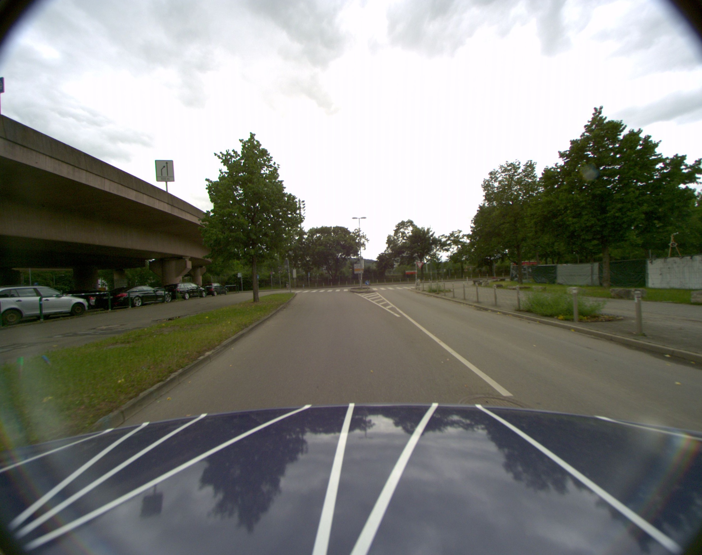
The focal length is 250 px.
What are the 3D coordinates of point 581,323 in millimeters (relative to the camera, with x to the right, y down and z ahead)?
(6278, 1189, 6742)

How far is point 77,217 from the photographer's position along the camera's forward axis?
15363 mm

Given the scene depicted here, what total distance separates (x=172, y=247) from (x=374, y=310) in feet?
79.9

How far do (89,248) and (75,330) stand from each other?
41.7ft

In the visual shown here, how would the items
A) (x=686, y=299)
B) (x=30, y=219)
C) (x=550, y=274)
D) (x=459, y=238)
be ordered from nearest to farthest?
1. (x=686, y=299)
2. (x=30, y=219)
3. (x=550, y=274)
4. (x=459, y=238)

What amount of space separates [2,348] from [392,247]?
53.3m

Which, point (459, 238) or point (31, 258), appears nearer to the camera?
point (31, 258)

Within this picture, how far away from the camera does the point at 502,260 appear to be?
5310cm

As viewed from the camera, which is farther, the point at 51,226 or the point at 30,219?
the point at 51,226

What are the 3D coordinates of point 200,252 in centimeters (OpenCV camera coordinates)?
(-2069, -370, 3350)

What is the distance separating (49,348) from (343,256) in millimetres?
44200

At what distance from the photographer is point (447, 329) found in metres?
7.47

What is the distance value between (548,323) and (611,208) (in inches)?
392

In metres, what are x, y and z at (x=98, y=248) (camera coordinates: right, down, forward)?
(-17.78, -2.26, 17.30)

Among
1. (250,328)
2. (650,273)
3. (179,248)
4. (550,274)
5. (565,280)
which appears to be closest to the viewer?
(250,328)

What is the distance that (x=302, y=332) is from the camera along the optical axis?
25.4 ft

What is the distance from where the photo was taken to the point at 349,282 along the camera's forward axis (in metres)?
56.0

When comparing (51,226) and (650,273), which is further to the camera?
(650,273)

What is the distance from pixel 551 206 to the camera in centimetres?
1523

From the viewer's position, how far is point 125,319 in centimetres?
1075

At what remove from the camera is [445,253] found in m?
62.8

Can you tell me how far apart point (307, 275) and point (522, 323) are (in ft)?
172

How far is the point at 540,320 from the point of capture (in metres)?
7.66
